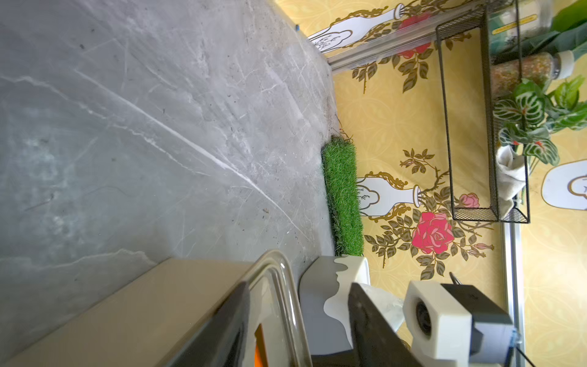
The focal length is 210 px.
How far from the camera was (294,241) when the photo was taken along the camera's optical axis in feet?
1.08

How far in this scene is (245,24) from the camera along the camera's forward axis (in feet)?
0.88

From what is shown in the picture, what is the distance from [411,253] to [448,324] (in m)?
0.60

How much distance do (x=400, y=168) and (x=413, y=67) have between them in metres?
0.28

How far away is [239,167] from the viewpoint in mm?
235

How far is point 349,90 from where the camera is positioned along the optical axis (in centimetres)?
67.3

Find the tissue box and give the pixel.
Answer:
[159,305]

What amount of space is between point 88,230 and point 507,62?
2.262 feet

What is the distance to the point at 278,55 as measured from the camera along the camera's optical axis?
339 millimetres

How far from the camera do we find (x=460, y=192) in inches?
22.79

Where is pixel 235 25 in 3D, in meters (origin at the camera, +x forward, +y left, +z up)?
(0.251, 0.073, 0.176)

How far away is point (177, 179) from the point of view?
0.17 meters

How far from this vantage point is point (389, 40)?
578 mm

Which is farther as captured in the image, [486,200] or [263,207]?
[486,200]

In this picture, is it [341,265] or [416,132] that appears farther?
[416,132]

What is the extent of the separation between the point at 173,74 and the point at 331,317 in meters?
0.33

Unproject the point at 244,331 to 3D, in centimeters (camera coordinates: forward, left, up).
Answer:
(8.9, 2.2, -6.3)

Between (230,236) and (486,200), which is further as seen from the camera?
(486,200)
